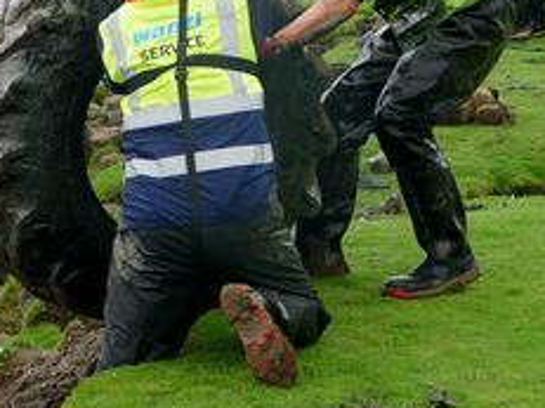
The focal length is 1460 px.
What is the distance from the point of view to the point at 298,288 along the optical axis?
8276mm

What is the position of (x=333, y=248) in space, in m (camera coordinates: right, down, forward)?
(0.41, 0.30, 10.16)

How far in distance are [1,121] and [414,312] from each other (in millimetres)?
2879

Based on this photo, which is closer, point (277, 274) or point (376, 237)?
point (277, 274)

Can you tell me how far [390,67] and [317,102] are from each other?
28.3 inches

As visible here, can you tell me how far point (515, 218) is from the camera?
1205cm

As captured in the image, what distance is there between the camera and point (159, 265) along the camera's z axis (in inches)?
311

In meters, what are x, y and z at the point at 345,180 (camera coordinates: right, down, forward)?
(0.48, -0.16, 9.91)

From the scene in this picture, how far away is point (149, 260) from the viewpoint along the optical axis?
7902 mm

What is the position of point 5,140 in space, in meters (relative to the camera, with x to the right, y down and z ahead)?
(-1.59, -0.38, 8.59)

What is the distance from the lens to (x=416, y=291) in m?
9.69

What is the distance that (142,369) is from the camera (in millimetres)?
8234

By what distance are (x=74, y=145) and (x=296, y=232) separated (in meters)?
1.93

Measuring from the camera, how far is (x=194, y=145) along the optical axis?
7.79 meters

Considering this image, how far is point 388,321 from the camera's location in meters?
9.21

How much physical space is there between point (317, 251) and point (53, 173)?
219 centimetres

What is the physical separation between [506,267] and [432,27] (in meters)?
2.03

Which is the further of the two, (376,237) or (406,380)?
(376,237)

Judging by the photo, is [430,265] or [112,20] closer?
[112,20]

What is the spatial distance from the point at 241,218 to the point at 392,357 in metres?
1.37

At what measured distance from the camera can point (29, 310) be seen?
1116 centimetres
